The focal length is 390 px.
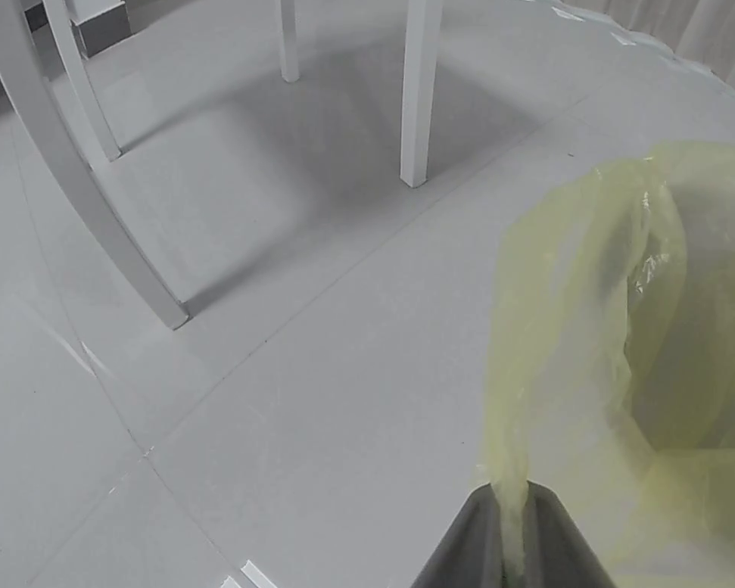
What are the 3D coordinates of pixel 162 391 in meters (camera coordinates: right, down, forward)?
(-0.209, 0.094, 0.387)

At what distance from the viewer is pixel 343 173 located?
0.543m

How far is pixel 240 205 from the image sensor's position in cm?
52.0

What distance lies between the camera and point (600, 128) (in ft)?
1.974

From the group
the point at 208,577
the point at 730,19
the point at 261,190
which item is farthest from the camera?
the point at 730,19

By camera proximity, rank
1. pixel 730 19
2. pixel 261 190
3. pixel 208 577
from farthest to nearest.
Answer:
1. pixel 730 19
2. pixel 261 190
3. pixel 208 577

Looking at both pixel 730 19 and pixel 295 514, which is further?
pixel 730 19

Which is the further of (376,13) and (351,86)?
(376,13)

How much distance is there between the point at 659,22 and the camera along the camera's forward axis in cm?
84.0

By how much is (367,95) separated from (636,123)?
0.536 metres

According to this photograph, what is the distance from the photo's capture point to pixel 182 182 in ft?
1.825

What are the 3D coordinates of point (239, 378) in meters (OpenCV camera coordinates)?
(-0.127, 0.081, 0.389)

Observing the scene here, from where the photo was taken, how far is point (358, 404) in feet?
1.199

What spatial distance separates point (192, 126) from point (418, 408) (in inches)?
23.08

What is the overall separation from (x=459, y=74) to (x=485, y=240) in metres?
0.447

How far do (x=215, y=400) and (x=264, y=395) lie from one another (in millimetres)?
49

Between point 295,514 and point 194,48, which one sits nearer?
point 295,514

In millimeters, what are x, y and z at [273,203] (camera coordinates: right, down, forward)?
(-124, -114, 518)

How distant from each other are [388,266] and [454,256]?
78 mm

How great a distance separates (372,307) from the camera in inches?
16.59

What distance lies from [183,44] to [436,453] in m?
1.038

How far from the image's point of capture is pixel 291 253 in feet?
1.540

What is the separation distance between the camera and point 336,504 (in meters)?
0.318
